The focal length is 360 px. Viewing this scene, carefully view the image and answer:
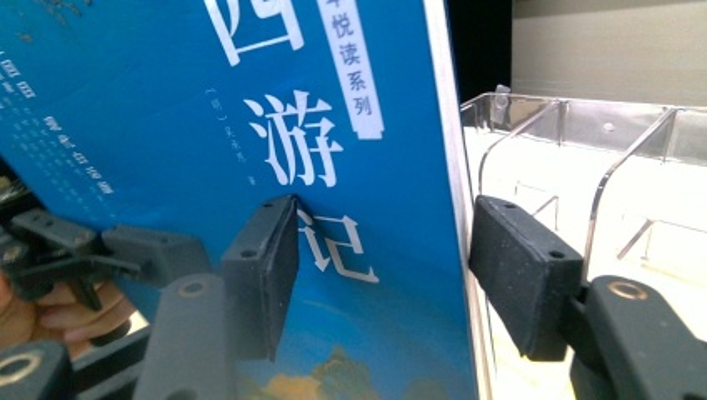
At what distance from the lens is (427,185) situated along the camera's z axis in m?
0.079

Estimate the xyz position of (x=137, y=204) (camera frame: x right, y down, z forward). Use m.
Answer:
(-0.093, 0.002, 0.156)

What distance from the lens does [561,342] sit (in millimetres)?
70

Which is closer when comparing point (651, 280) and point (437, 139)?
point (437, 139)

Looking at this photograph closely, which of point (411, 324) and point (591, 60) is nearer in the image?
point (411, 324)

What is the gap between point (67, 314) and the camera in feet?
0.616

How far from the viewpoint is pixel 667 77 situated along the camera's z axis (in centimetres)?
118.3

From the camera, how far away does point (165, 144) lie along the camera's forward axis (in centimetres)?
13.4

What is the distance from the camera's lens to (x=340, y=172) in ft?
0.330

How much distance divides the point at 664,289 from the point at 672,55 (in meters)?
1.258

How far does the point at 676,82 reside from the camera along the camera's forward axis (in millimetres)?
1178

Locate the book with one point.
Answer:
[167,125]

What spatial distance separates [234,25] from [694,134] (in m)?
0.318

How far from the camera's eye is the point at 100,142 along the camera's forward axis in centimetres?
14.7

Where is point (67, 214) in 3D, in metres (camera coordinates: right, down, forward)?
(-0.140, 0.007, 0.177)

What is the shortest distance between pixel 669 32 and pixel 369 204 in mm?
1507

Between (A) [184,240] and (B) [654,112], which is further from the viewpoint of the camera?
(B) [654,112]
